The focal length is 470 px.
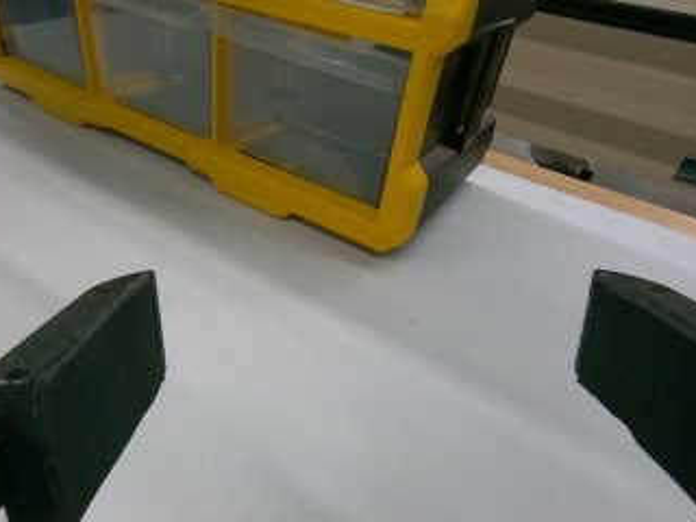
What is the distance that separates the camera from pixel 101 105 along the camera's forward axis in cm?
32.5

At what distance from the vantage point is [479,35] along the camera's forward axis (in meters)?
0.23

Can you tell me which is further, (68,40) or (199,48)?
(68,40)

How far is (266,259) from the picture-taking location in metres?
0.25

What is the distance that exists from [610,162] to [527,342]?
1.08m

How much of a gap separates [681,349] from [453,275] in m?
0.19

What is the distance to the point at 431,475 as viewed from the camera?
16.3 cm

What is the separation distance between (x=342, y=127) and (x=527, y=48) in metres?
1.01

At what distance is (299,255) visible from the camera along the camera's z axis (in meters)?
0.26

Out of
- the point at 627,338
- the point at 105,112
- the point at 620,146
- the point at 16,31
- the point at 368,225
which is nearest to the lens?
the point at 627,338

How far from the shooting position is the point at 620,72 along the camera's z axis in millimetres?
1025

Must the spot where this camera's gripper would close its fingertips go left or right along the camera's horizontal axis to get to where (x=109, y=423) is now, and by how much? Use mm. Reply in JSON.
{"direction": "left", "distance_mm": 41}

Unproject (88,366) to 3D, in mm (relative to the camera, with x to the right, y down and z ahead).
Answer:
(-37, 15, 65)

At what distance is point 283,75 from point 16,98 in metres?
0.27

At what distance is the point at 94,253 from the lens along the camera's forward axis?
23.1cm

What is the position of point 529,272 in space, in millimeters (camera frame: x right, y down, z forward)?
(104, 7, 275)

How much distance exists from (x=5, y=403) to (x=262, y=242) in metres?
0.21

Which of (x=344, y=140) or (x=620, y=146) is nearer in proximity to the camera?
(x=344, y=140)

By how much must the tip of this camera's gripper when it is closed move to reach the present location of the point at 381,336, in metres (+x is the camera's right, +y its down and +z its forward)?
(0.011, 0.028, 0.102)

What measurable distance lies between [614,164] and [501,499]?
1.17 m

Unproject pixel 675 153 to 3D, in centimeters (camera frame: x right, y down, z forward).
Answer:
(71.9, -23.7, 106.1)

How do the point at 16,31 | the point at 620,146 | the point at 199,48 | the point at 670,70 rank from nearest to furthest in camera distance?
the point at 199,48
the point at 16,31
the point at 670,70
the point at 620,146

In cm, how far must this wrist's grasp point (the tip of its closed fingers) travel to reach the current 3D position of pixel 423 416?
9.1

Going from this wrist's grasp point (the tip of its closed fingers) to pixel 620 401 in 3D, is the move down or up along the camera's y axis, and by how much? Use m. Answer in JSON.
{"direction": "down", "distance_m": 0.020}

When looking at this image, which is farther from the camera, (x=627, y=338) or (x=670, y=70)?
(x=670, y=70)

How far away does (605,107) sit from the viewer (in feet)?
3.53

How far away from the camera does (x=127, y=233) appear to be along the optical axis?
24.8 cm
